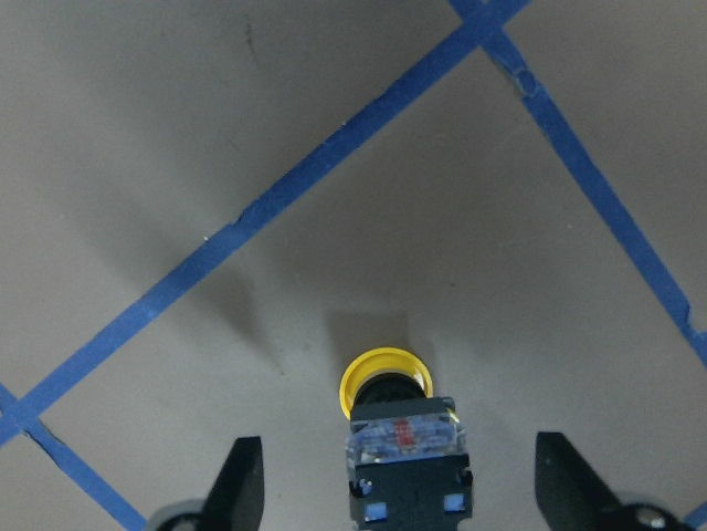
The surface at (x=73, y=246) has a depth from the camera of 19.8 cm.
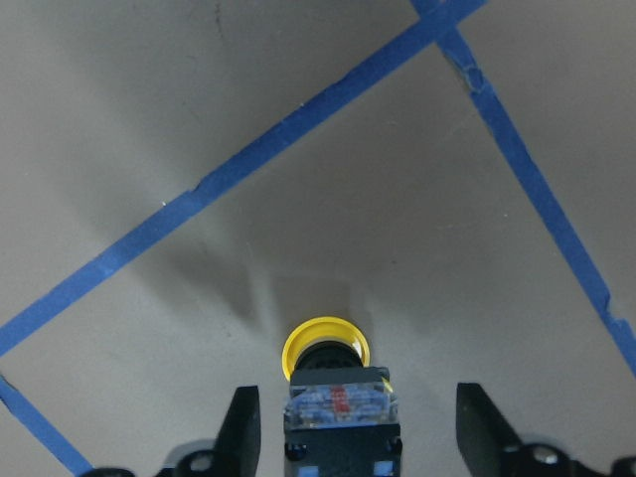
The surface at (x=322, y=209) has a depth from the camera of 19.5 cm.
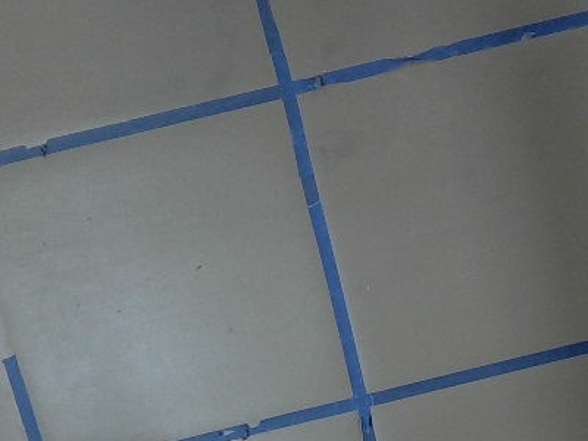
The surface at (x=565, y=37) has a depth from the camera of 48.5 cm.
